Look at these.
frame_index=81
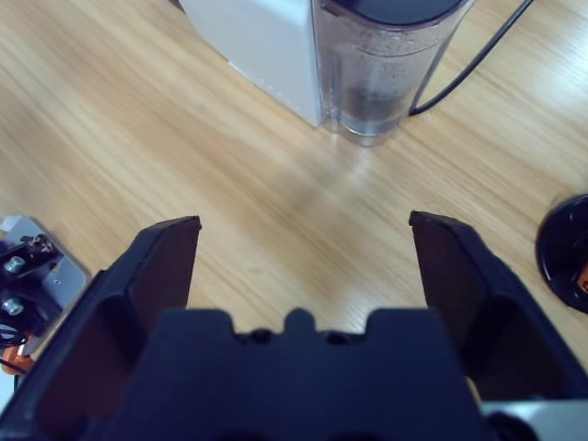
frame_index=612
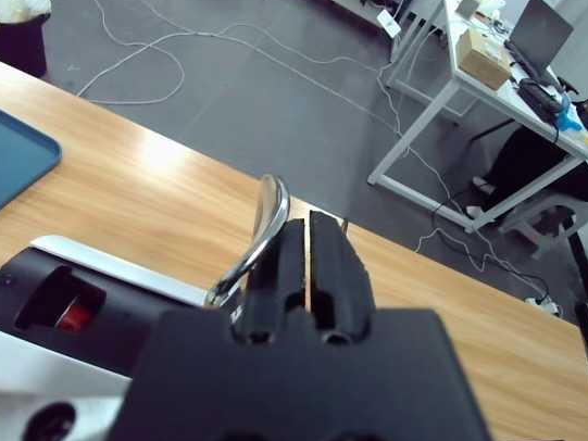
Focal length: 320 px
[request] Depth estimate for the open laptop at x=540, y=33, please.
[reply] 1637 mm.
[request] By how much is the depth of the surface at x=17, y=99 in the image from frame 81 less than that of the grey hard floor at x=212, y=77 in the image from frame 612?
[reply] 1557 mm.
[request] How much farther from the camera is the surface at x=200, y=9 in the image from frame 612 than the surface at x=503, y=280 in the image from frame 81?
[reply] 2242 mm.
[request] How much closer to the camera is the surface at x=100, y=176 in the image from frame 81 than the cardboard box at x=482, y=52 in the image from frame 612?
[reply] 922 mm.
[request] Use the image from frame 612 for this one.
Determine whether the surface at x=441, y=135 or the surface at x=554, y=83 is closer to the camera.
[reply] The surface at x=554, y=83.
